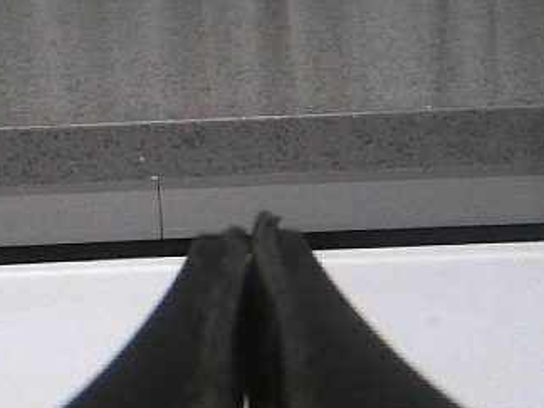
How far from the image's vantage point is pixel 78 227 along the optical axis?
0.551m

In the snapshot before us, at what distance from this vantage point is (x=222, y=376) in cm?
8.5

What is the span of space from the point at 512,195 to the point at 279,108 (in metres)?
0.164

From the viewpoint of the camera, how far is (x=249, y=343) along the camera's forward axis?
0.361 ft

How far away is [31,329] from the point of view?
483 millimetres

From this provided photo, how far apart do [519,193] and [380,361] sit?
48.9 centimetres

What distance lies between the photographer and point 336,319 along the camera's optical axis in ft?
0.312

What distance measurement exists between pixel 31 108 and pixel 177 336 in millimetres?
483

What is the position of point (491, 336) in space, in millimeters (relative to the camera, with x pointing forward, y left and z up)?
(467, -119, -71)

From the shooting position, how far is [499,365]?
445 millimetres

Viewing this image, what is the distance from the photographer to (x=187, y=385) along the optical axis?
81 mm

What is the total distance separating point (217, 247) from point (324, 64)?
516mm

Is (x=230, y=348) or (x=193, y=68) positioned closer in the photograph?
(x=230, y=348)

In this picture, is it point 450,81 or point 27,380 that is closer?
point 27,380

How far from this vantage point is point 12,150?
512 mm

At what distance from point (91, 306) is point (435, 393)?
0.443 meters

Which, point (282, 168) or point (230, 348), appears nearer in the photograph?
point (230, 348)

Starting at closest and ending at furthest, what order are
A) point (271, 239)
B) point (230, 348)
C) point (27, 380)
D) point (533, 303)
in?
point (230, 348)
point (271, 239)
point (27, 380)
point (533, 303)

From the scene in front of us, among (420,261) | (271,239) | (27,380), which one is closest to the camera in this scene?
(271,239)

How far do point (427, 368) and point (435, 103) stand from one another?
169 mm

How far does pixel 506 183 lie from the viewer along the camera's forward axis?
54.6cm

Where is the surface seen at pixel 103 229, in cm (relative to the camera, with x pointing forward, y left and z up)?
(55.3, 11.3, -1.7)

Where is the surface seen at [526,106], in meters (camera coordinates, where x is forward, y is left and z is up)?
(0.513, -0.157, 0.061)
